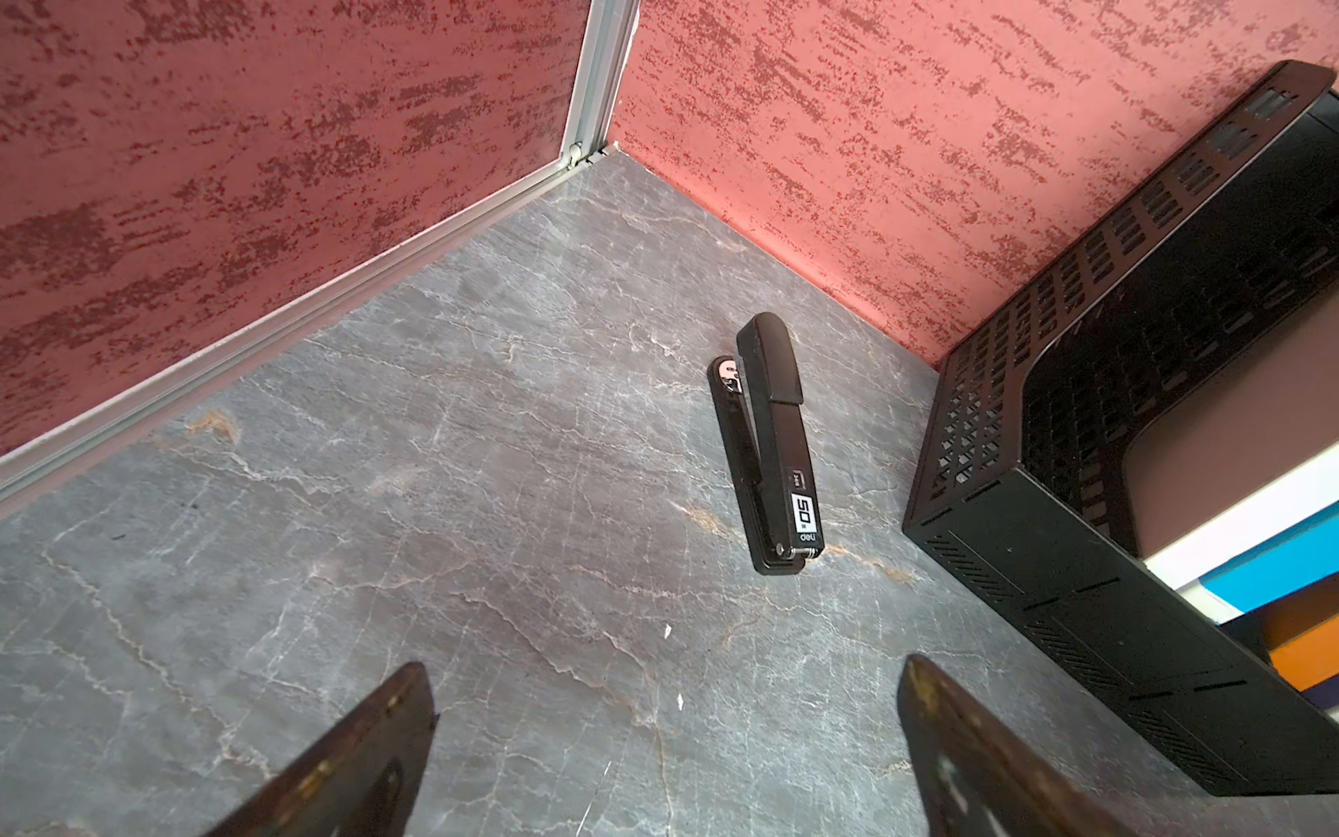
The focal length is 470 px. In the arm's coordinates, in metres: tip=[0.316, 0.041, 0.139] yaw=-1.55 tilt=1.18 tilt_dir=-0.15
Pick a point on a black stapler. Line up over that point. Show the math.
Black stapler: at (770, 442)
Where the gripper would land: (542, 749)
Error right in the picture ≈ 0.102 m
Error up in the picture ≈ 0.139 m
Picture right, in the arm's axes = (cos(yaw), sin(yaw)) = (cos(-1.55), sin(-1.55)) = (0.021, -1.000)
Picture up, in the arm's axes = (-sin(yaw), cos(yaw)) = (1.000, 0.021)
Move = error right × picture right + error up × picture up = 0.102 × (0.021, -1.000) + 0.139 × (1.000, 0.021) = (0.141, -0.099) m
Goal = tip + move = (0.316, 0.041) + (0.141, -0.099) = (0.457, -0.058) m
Length of the move = √(0.141² + (-0.099)²) = 0.172 m
Lined up already (within 0.02 m)? 0.172 ≥ 0.02, so no
